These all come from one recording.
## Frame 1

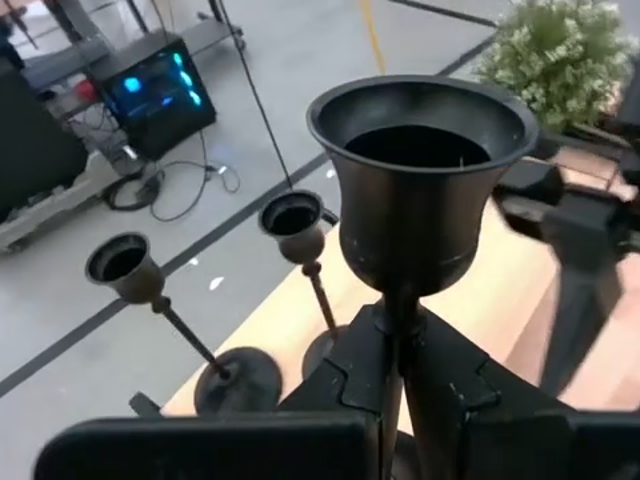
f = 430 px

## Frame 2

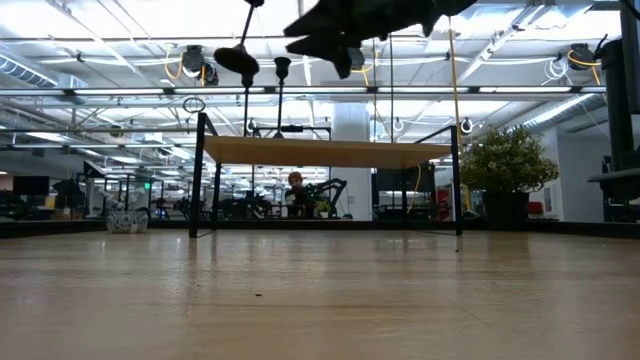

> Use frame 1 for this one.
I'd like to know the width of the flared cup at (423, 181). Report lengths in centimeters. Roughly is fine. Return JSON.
{"answer_cm": 3}
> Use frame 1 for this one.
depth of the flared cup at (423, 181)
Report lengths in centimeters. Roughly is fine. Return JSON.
{"answer_cm": 7}
